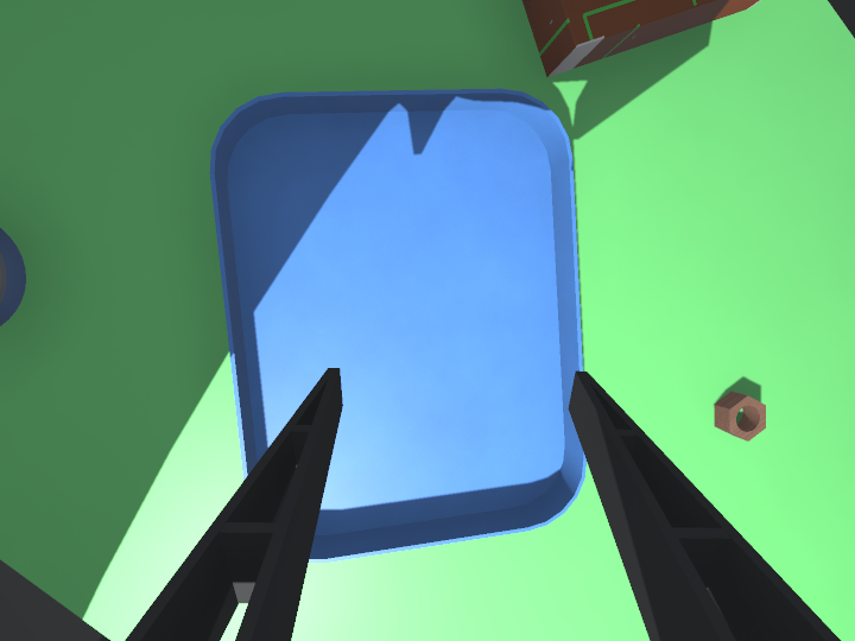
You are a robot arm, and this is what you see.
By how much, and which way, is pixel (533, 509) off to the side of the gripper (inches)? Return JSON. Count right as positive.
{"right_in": 2.1}
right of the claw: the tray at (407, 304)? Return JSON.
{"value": false}
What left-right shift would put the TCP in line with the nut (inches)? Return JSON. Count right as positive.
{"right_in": 7.8}
